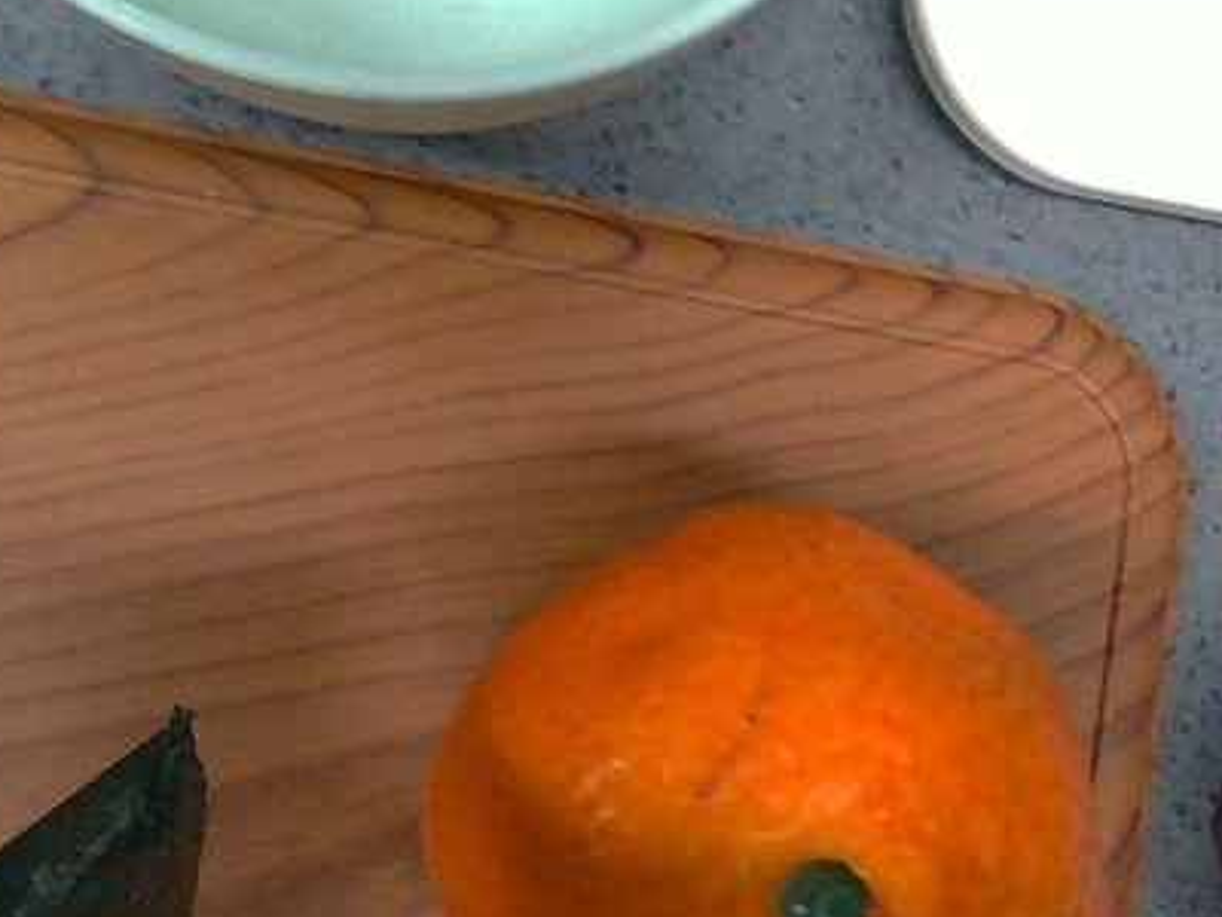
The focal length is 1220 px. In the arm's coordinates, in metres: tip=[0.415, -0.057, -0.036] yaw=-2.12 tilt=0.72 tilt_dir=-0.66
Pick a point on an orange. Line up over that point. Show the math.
Orange: pixel (756, 814)
Spot straight below the gripper: (700, 779)
Offset right in the image ≈ 0.005 m
Offset up in the image ≈ -0.003 m
Image right, in the arm's axes = (cos(yaw), sin(yaw)) = (cos(-2.12), sin(-2.12)) = (-0.522, -0.853)
Image up, in the arm's axes = (-sin(yaw), cos(yaw)) = (0.853, -0.522)
Move = offset right × image right + offset up × image up = 0.005 × (-0.522, -0.853) + (-0.003) × (0.853, -0.522) = (-0.005, -0.003) m
New position = tip + move = (0.415, -0.057) + (-0.005, -0.003) = (0.410, -0.060) m
Distance to move = √((-0.005)² + (-0.003)²) = 0.006 m
Lined up before the move (within 0.02 m)? 0.006 < 0.02, so yes
